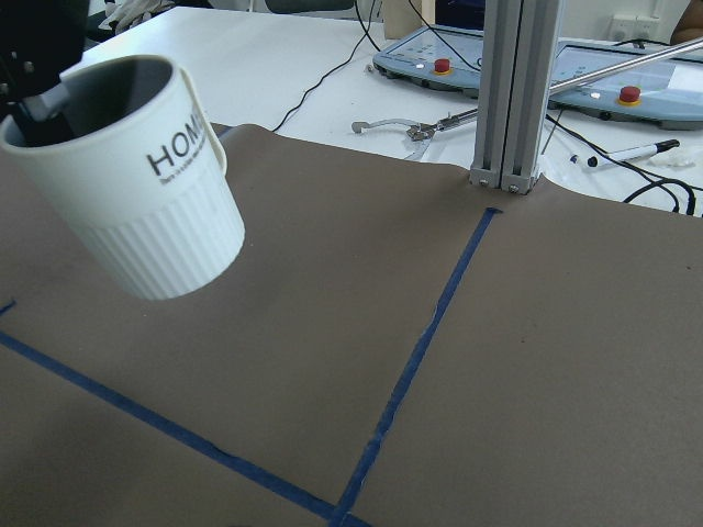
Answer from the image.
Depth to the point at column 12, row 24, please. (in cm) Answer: It's 24.5 cm away.
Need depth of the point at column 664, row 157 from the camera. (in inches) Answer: Maybe 28.7 in.
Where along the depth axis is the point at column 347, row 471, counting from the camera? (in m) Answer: About 0.352 m from the camera.
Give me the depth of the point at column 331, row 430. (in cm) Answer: The depth is 37.5 cm.
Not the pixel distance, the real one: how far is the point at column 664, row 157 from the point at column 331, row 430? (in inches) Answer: About 25.4 in, straight-line.
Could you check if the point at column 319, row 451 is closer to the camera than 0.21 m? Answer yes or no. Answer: No.
